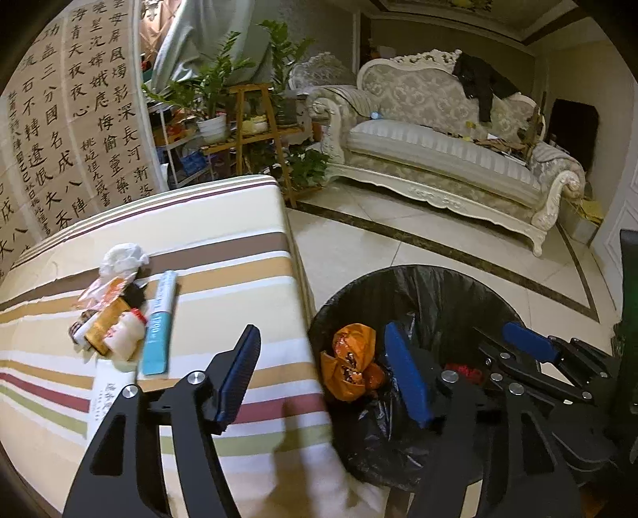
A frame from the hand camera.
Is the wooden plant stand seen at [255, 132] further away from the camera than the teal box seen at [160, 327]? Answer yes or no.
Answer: yes
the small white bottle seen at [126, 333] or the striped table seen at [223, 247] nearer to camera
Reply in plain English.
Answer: The small white bottle is closer.
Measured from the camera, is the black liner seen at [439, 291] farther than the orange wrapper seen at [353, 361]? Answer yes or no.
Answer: yes
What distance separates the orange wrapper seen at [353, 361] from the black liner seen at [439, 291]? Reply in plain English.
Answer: About 0.148 meters apart.
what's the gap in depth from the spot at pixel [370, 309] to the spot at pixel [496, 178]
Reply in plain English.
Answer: 0.725 meters.
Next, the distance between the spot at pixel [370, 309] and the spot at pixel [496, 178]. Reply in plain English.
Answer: About 1.269 meters apart.
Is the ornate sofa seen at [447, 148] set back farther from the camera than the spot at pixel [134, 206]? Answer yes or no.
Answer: yes
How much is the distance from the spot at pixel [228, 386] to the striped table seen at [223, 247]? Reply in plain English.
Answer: approx 0.170 meters
